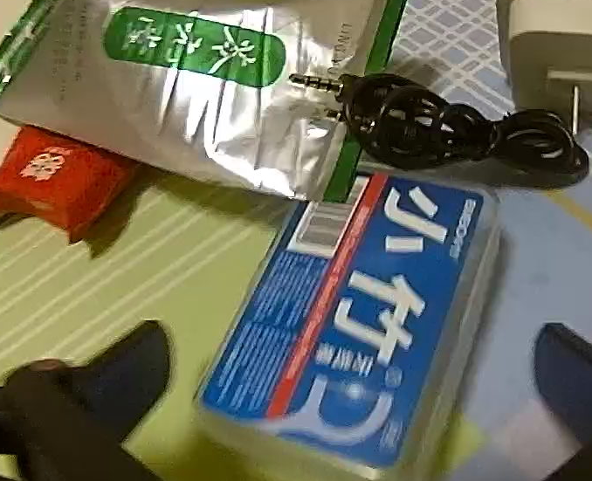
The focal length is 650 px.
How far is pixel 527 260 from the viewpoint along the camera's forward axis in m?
0.177

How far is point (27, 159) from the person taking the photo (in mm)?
218

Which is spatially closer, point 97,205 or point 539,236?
point 539,236

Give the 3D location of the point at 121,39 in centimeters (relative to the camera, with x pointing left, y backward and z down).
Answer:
(5.5, -19.2, -6.1)

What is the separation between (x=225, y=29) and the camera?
187 mm

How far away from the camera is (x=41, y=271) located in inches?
8.32

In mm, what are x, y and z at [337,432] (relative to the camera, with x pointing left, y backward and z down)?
(-8, -132, 40)

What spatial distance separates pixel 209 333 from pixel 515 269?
0.089 meters

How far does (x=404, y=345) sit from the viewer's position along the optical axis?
14.0cm

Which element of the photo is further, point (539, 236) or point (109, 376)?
point (539, 236)

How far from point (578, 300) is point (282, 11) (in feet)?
0.395

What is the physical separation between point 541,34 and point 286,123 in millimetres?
74

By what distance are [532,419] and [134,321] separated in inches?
4.60

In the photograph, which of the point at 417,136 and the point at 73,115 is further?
the point at 73,115

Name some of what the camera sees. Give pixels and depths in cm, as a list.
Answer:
- blue case (367, 316): 14.5 cm

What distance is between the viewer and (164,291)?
7.78 inches

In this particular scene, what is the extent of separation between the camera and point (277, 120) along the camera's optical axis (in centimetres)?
18.0

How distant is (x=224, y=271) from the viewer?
19.7 cm
